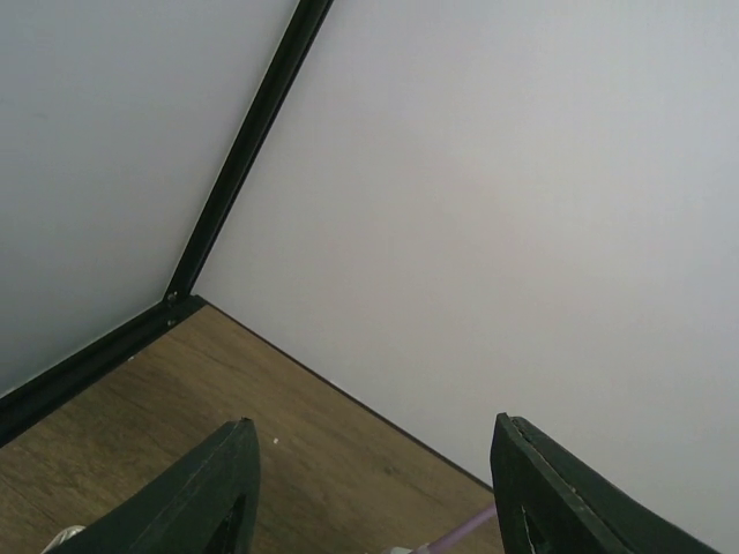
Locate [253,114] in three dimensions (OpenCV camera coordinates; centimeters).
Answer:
(-17.0, -23.4, 63.4)

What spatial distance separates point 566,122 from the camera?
0.577 metres

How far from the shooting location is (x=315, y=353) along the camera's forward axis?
0.765 metres

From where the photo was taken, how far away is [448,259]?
2.189 ft

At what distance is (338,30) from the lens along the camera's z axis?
59.6cm

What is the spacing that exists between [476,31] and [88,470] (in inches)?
25.82

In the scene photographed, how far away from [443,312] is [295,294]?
0.241 m

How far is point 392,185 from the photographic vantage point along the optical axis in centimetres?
64.8

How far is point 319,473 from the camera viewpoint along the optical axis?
589mm

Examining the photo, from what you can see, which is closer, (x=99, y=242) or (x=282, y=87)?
(x=99, y=242)

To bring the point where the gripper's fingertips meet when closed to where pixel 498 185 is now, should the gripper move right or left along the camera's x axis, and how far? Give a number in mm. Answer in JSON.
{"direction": "right", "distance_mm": 170}

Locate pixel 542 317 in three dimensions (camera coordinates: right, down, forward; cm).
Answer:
(24.9, 5.5, 66.9)

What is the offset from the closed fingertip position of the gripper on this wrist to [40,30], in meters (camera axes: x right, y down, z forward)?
(-0.218, -0.198, 0.197)

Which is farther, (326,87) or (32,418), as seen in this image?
(326,87)

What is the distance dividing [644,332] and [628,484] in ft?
0.901

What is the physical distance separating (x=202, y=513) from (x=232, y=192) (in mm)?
667

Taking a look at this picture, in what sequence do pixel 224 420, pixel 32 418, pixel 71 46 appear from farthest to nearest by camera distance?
pixel 224 420 > pixel 32 418 > pixel 71 46

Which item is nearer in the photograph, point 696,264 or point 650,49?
point 650,49

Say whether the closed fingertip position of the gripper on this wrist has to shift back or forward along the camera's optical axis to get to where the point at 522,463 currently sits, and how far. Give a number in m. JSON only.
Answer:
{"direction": "back", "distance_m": 0.019}

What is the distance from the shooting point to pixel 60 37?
1.006ft

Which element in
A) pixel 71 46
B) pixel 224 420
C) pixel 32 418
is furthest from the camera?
pixel 224 420

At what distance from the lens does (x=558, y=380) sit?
0.697m

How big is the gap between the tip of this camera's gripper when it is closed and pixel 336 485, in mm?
550

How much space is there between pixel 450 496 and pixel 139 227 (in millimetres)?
584

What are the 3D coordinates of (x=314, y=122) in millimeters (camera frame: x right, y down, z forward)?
(-85, -225, 642)

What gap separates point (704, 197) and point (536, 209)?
20.7cm

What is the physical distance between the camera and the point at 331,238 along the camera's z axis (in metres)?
0.693
